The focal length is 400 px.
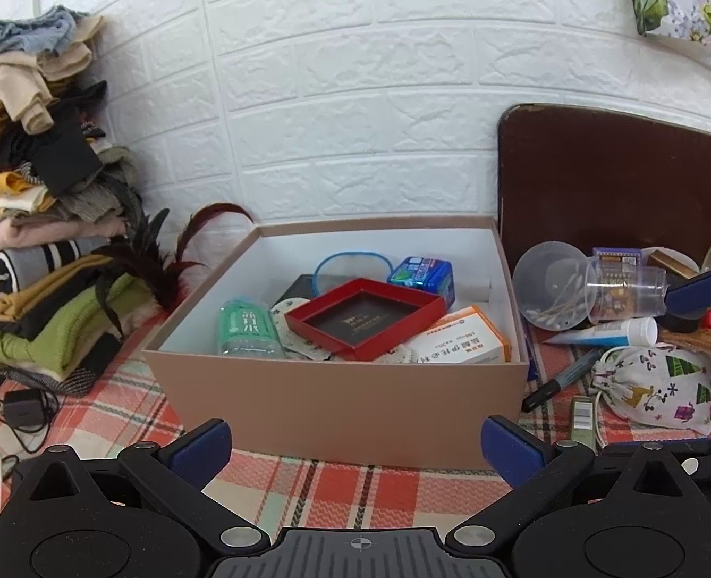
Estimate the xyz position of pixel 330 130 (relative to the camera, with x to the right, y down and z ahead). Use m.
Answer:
(-0.029, -0.186, 0.437)

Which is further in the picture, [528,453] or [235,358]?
[235,358]

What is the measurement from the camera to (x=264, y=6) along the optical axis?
365 millimetres

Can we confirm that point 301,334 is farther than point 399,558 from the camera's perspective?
Yes

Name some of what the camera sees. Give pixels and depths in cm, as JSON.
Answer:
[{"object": "box", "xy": [342, 407], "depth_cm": 27.7}]

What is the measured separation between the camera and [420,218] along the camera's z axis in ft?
1.529

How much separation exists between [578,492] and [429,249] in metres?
0.421

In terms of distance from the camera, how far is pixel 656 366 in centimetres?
28.2

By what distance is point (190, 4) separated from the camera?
0.371 m

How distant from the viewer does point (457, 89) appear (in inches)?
15.01

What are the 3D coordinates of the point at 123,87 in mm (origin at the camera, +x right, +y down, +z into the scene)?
(-328, -296, 443)

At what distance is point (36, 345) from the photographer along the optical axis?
37.7cm

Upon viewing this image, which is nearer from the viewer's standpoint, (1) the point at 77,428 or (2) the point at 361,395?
(2) the point at 361,395

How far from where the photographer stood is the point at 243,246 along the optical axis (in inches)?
18.76

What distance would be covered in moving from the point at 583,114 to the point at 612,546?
0.425 meters

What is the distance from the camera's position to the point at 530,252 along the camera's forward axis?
0.368 meters

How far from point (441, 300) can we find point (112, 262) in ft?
1.250

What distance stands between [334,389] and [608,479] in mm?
213
